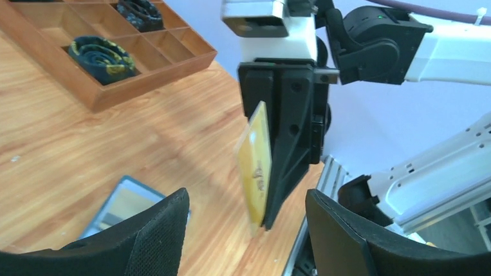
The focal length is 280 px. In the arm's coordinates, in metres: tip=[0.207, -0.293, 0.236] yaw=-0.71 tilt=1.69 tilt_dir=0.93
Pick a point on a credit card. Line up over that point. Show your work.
Credit card: at (254, 159)
Spot straight below the gripper: below the image
Offset right in the image ≈ 0.010 m
Offset up in the image ≈ 0.039 m
Image right, in the arm's axes = (cos(yaw), sin(yaw)) = (cos(-0.71), sin(-0.71)) = (0.758, -0.652)
Image up, in the arm's axes = (-sin(yaw), cos(yaw)) = (0.652, 0.758)
Move = offset right × image right + offset up × image up = 0.010 × (0.758, -0.652) + 0.039 × (0.652, 0.758) = (0.033, 0.023) m
Goal = tip + move = (0.207, -0.293) + (0.033, 0.023) = (0.240, -0.270) m
Length of the move = √(0.033² + 0.023²) = 0.040 m
Lined up before the move (within 0.02 m)? 0.040 ≥ 0.02, so no
